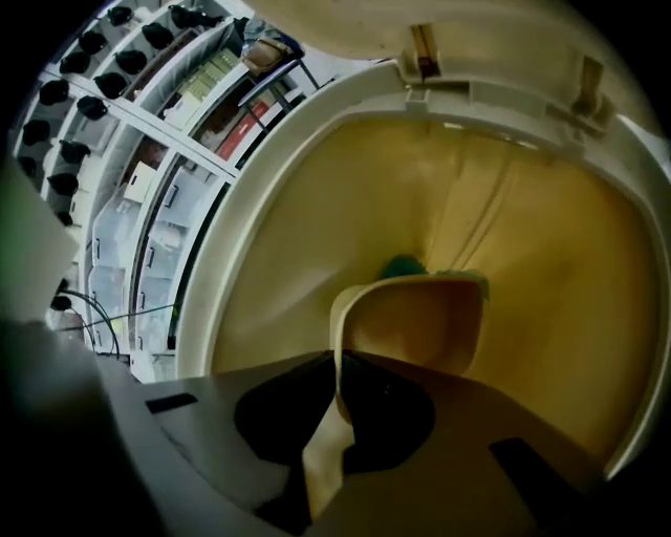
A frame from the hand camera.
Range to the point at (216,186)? 99.2 cm
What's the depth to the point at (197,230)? 104.3 cm
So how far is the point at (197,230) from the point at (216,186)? 39.3 cm
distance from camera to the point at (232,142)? 94.0 cm
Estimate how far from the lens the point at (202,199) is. 99.8 cm
